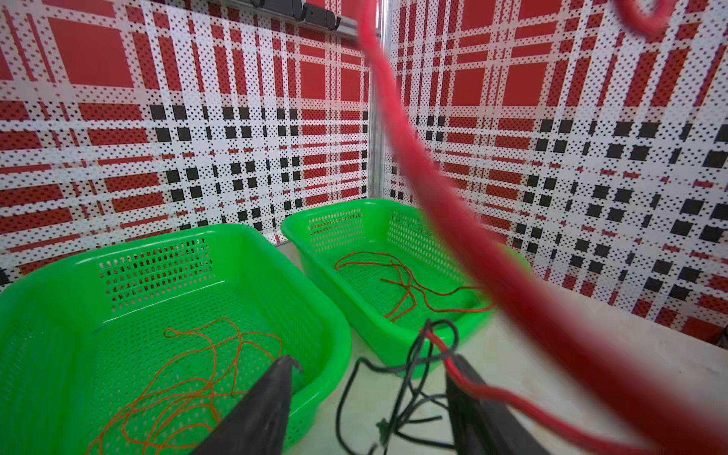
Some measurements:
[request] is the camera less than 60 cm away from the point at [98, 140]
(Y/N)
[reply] Y
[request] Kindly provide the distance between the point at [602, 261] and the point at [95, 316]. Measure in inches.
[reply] roughly 33.1 in
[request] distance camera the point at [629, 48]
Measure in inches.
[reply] Estimated at 15.8 in.
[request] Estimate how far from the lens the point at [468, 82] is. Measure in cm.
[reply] Its depth is about 57.5 cm.
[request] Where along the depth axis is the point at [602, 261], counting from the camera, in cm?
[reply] Approximately 49.2 cm.
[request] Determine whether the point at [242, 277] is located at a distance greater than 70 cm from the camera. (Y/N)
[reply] N
